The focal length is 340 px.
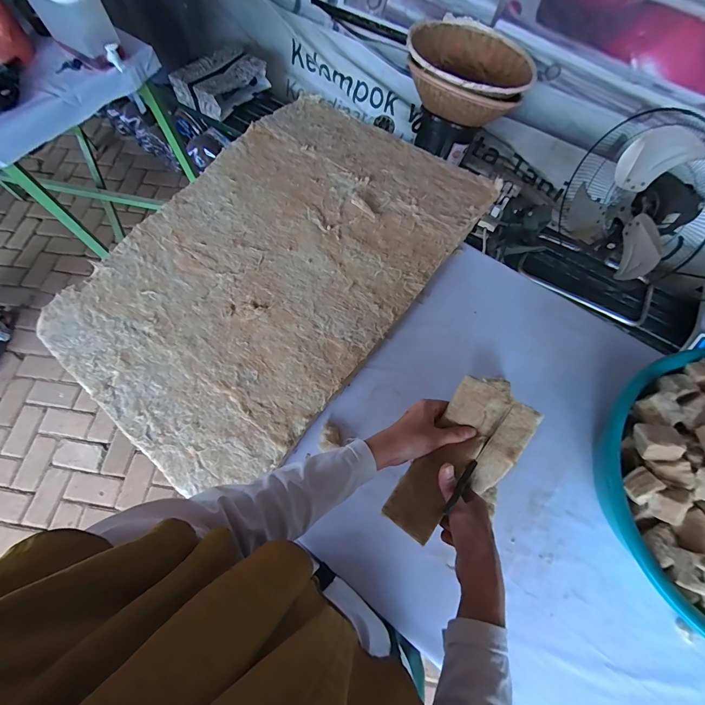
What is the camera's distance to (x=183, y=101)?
1572 millimetres

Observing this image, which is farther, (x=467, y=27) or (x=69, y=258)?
(x=69, y=258)

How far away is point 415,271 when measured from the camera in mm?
614

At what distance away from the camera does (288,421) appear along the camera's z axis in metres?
0.524

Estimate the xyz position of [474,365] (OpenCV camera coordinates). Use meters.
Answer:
(0.213, 0.022, 0.586)

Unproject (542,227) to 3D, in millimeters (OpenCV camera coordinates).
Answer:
(678, -447, 1195)

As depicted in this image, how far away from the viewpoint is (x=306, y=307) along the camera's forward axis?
59.5 centimetres

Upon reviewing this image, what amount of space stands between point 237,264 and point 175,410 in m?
0.284

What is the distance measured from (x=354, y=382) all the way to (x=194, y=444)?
0.269 meters

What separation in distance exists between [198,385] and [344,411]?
24.3cm

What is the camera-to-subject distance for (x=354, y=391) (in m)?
0.570

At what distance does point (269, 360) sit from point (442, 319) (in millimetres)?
317

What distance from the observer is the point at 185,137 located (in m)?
1.786

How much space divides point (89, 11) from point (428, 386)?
1.320 m

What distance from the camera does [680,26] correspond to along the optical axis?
36.00 inches

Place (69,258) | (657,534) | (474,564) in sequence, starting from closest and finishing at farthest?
1. (474,564)
2. (657,534)
3. (69,258)

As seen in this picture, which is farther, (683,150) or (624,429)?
(683,150)

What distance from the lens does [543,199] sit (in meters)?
1.296

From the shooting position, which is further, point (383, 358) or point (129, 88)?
point (129, 88)

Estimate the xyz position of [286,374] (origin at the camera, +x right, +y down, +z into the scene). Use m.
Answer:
(-0.108, 0.037, 0.551)

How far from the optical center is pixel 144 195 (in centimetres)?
196.0

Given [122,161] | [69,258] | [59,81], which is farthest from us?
[122,161]

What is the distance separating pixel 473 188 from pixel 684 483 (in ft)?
1.960
